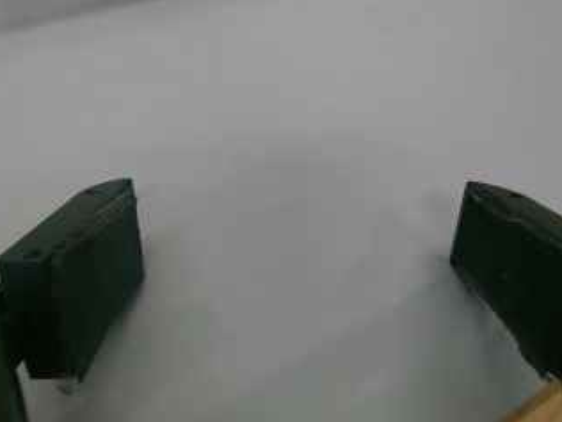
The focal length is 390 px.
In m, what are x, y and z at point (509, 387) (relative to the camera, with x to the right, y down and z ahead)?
(0.052, 0.040, 0.088)

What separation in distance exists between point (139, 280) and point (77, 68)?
96 millimetres

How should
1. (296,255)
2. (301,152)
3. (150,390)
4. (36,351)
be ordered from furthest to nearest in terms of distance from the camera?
(301,152) > (296,255) > (150,390) > (36,351)

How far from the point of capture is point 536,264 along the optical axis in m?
0.066

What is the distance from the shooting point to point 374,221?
11.2 cm

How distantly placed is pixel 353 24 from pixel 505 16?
0.072 m

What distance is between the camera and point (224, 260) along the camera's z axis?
103mm

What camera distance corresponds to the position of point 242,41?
0.158 meters

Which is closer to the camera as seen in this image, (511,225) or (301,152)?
(511,225)

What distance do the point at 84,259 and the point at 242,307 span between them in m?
0.042

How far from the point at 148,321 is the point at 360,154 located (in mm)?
81

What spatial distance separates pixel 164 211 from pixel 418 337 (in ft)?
0.248

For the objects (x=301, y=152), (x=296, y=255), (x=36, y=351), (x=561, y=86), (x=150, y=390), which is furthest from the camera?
(x=561, y=86)

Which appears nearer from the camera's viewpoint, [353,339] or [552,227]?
[552,227]

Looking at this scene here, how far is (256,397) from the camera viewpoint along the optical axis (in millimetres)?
85

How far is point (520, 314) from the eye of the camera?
2.74 inches

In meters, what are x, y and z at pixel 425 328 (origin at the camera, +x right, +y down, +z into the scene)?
(0.036, 0.029, 0.095)

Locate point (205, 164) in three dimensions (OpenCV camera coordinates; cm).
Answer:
(-2.4, -1.5, 12.1)

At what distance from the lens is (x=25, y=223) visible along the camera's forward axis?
0.350 ft

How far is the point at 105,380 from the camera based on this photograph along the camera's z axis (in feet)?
0.280

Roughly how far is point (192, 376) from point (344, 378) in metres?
0.034

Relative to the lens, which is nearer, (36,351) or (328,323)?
(36,351)

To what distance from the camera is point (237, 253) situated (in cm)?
10.4
